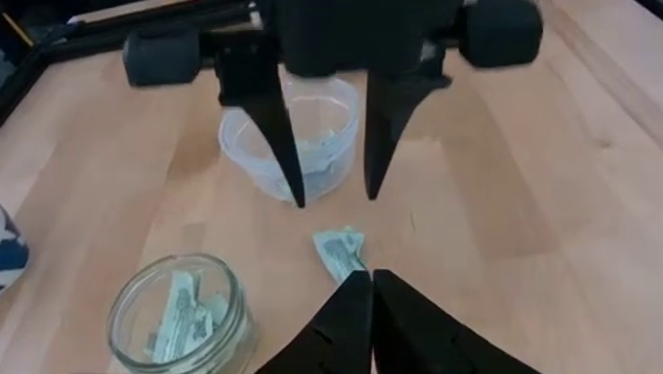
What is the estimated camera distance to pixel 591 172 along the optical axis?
0.303 m

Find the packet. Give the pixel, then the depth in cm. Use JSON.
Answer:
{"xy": [341, 250], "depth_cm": 28.3}

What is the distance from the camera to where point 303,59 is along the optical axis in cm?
15.4

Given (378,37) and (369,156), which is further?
(369,156)

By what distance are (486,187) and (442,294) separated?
0.305 feet

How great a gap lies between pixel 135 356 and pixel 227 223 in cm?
13.1

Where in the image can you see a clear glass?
(180,315)

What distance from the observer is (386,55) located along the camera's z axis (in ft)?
0.508

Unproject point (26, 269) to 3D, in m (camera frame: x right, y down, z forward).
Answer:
(-0.234, 0.063, 0.325)

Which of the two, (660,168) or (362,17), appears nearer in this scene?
(362,17)

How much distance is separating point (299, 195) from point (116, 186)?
0.714 feet

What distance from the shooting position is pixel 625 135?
32.4 centimetres

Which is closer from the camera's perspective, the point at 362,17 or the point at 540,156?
the point at 362,17

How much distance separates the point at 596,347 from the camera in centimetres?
21.9

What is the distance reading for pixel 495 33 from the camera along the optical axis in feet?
0.650

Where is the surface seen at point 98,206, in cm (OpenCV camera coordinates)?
(-19.7, 1.7, 36.6)

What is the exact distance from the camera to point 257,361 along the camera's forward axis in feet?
0.795

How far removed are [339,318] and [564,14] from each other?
1.621ft

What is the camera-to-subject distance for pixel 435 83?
213 millimetres
